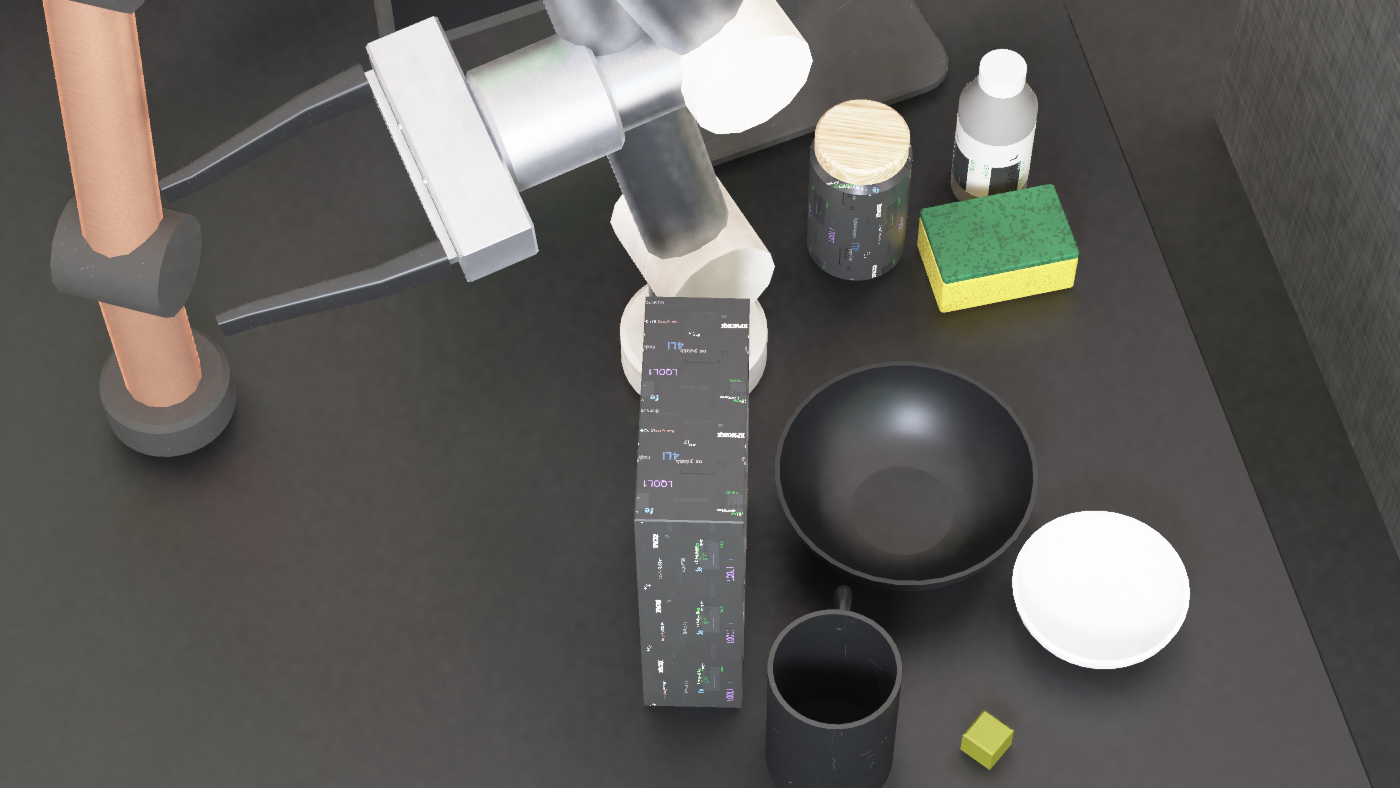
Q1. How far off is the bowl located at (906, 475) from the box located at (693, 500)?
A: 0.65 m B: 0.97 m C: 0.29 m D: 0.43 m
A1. C

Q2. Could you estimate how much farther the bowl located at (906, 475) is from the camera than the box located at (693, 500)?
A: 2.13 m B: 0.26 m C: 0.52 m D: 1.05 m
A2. B

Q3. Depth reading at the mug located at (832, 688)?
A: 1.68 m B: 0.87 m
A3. A

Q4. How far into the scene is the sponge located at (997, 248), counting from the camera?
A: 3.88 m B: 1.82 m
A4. B

